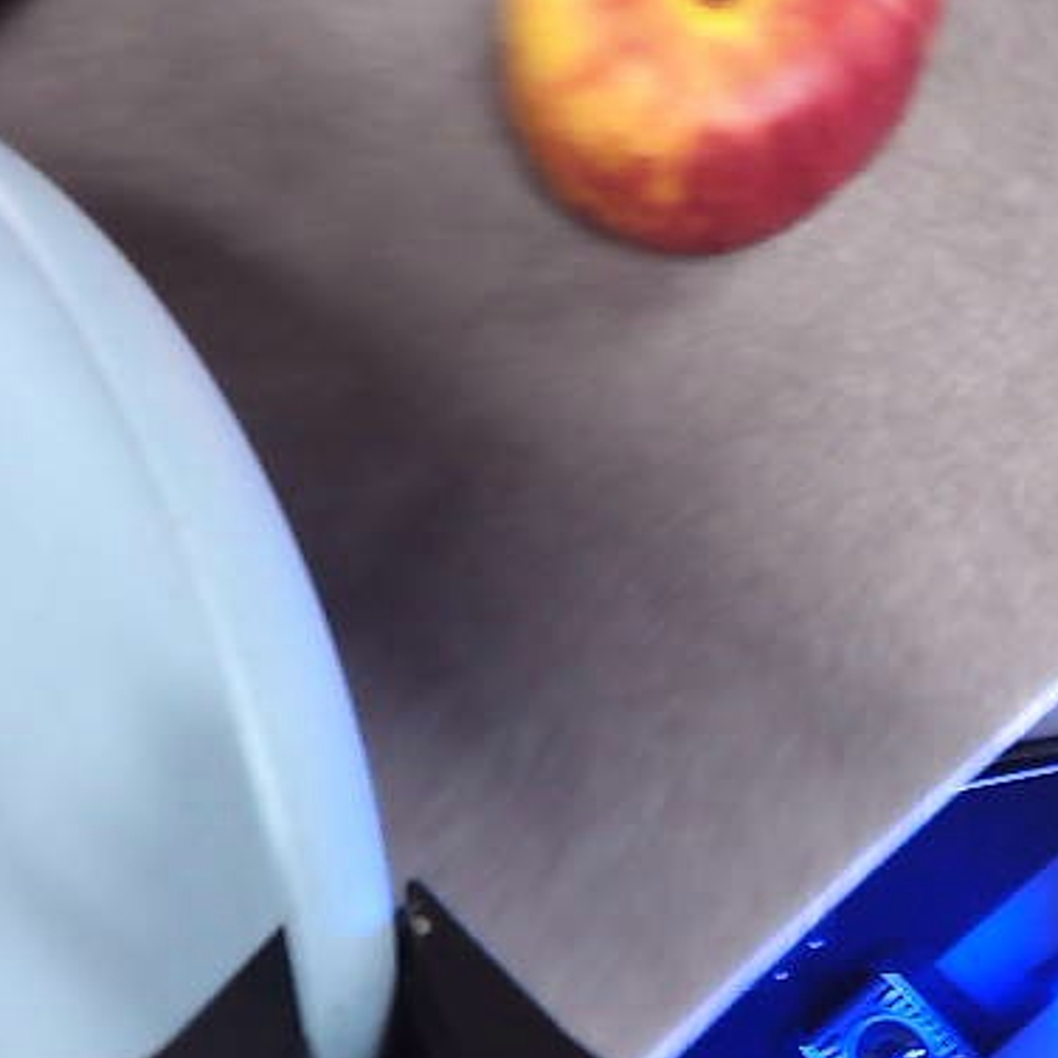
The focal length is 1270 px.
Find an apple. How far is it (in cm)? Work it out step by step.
Position in the image: (690, 119)
Edges: (516, 122), (896, 122)
Size in the image = 896 - 516 = 380 px
Actual size ≈ 6.0 cm
Distance from the camera = focal length · actual size / size in the image = 1270 · 6.0 / 380 = 20.1 cm
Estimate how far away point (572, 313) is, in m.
0.25
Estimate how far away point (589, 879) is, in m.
0.24
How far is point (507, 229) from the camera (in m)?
0.26
